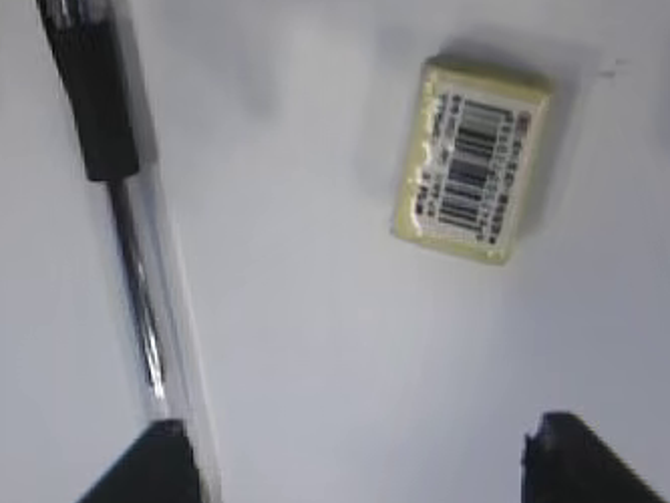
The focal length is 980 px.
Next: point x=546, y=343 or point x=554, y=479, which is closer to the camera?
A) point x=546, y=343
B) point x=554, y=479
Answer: B)
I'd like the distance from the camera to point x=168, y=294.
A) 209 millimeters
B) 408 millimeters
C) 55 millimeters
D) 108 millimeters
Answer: A)
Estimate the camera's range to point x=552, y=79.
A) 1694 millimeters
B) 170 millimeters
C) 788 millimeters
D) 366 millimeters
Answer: B)
